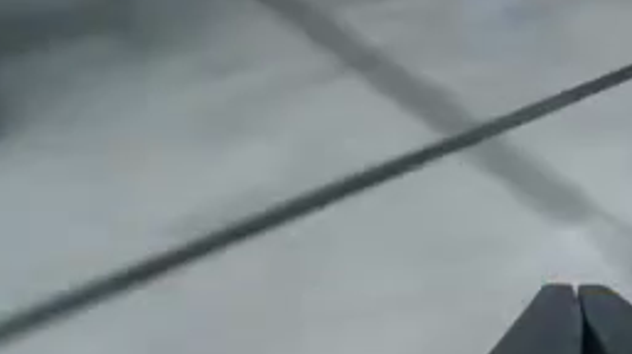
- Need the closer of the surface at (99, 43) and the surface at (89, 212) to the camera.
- The surface at (89, 212), by the look of it.
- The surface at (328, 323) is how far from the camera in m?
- It's 1.81 meters away.
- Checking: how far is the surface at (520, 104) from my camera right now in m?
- It's roughly 2.48 meters from the lens.
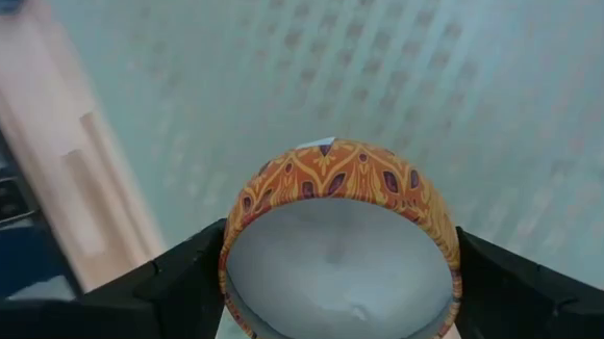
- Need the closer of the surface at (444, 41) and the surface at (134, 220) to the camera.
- The surface at (444, 41), by the look of it.
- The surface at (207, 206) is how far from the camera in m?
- It's 0.33 meters away.
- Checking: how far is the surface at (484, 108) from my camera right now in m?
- It's roughly 0.26 meters from the lens.
